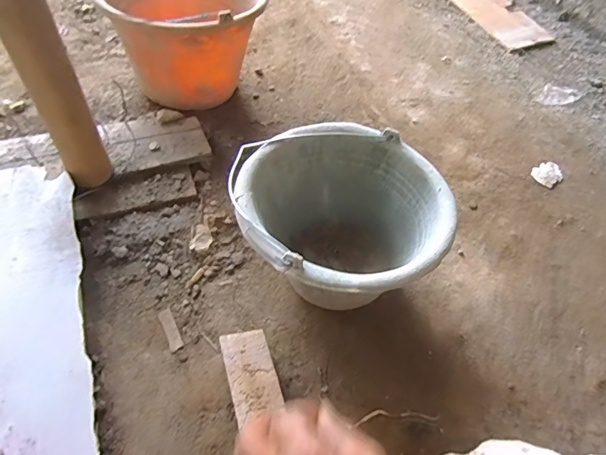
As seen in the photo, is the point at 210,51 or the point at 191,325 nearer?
the point at 191,325

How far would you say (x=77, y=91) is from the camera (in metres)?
0.579

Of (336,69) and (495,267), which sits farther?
(336,69)

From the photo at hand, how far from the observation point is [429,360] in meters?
0.565

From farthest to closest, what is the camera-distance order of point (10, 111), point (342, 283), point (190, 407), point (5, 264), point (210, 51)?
point (10, 111)
point (210, 51)
point (5, 264)
point (190, 407)
point (342, 283)

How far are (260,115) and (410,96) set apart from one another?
12.19 inches

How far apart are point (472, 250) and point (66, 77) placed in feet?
1.997

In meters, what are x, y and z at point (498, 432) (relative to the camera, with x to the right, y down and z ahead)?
(0.235, 0.246, 0.522)

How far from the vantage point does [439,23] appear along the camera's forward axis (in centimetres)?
110.0

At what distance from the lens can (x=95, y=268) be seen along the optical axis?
634 mm

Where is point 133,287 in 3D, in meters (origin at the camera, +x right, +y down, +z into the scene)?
(-0.234, 0.084, 0.621)

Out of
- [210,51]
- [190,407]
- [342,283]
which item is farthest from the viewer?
[210,51]

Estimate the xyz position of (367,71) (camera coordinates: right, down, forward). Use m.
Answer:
(0.142, -0.338, 0.945)

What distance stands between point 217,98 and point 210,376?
511 mm

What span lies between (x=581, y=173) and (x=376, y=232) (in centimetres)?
45.0

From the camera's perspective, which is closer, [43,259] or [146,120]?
[43,259]

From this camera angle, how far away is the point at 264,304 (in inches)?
24.00

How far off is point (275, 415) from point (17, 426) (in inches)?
10.85

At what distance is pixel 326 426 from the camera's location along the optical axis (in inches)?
14.09

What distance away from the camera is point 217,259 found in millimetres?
645

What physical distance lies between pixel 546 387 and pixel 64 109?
714 mm

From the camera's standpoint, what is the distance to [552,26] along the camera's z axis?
45.03 inches

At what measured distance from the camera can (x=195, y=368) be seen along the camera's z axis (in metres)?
0.555
